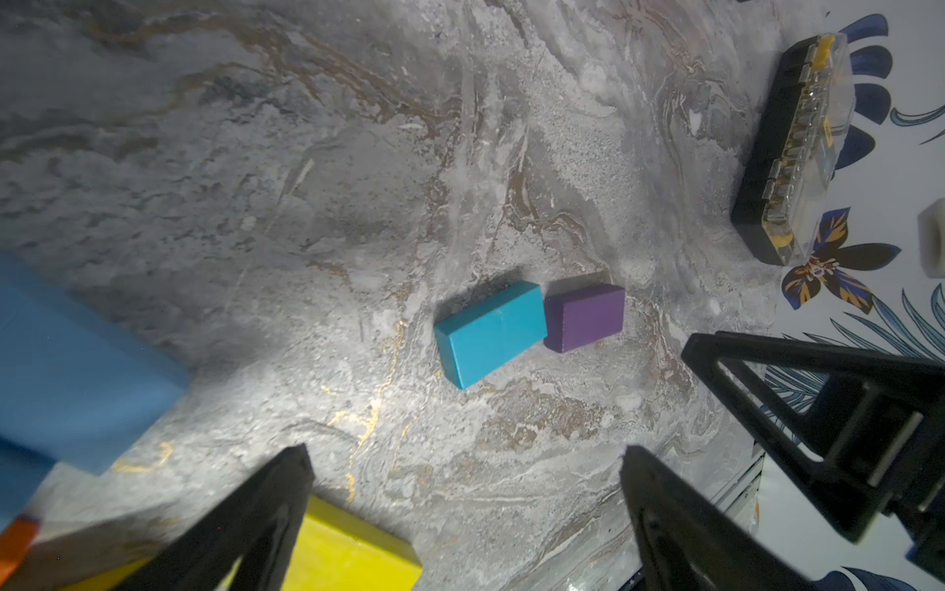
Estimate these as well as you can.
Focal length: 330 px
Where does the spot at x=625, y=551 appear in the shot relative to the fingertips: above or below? The spot at x=625, y=551 appears below the fingertips in the shot.
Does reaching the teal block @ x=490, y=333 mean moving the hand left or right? Easy: right.
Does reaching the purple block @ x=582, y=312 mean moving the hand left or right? Easy: right.
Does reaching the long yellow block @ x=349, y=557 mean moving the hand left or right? Easy: left.
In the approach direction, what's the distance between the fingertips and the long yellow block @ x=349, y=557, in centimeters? Roughly 1.3 cm ahead of the tips.
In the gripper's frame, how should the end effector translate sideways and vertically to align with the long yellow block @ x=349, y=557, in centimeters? You'd move 4.9 cm to the left and 7.4 cm down.
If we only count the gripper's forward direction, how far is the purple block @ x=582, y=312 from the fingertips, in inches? I'd say 4.1 in.
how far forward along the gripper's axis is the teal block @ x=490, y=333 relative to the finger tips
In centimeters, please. I'd say 7.0 cm.
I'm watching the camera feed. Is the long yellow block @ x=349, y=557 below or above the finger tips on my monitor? The long yellow block @ x=349, y=557 appears below the finger tips in the photo.
